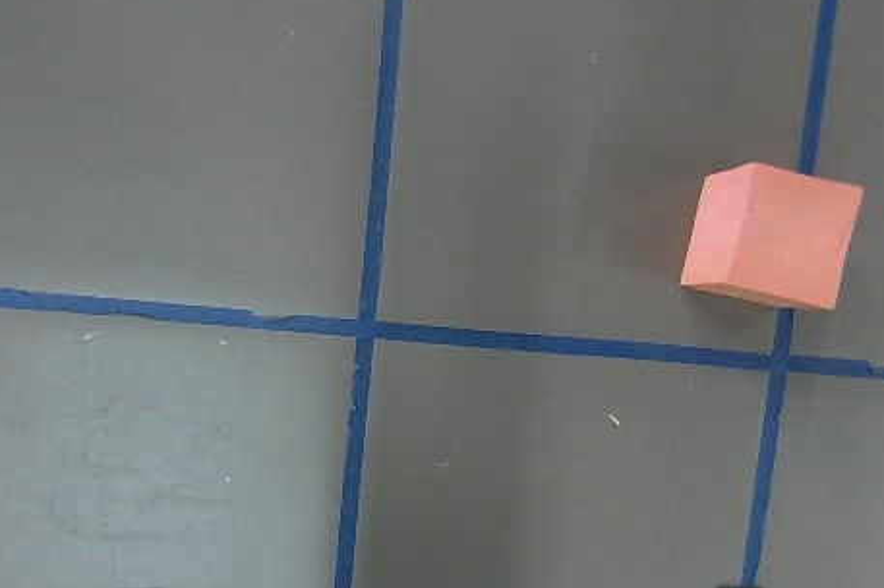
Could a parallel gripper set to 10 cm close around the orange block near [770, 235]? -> yes
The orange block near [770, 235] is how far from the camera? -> about 453 mm
